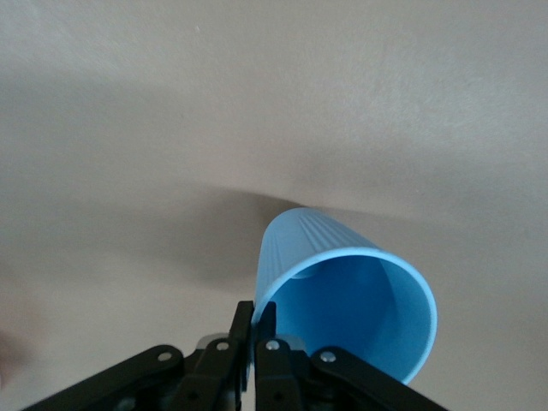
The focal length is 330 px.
Question: camera distance: the spot at pixel <289, 258> less than the spot at pixel <472, 42>? Yes or no?
Answer: Yes.

Question: How far away from the viewer does the spot at pixel <133, 45> sit?
Answer: ~20.6 centimeters.

Question: What's the distance to the spot at pixel <331, 330> from the camera position?
Answer: ~19.7 centimeters.

Question: What is the direct line distance between the spot at pixel <14, 143> and the spot at pixel <299, 318>?
Answer: ~21.9 centimeters.

Question: Give the depth of the spot at pixel <14, 143> relative to the camera.
Answer: ~21.8 centimeters.

Question: Range to the spot at pixel <382, 146>?
Answer: ~23.7 centimeters.

Question: From where this photo was taken, how far away is the spot at pixel <299, 318>?
Answer: ~21.0 centimeters.

